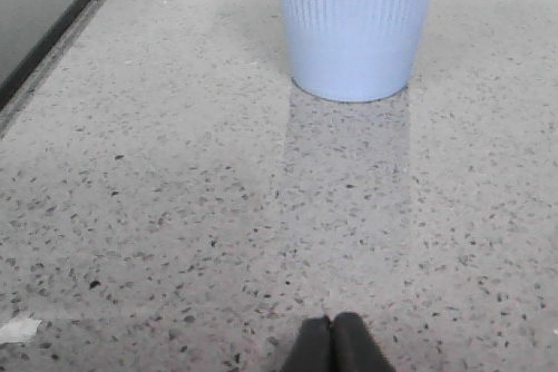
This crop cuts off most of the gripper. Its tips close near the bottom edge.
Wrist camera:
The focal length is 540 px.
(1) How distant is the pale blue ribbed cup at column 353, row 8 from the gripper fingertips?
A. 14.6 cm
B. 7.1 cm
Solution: A.
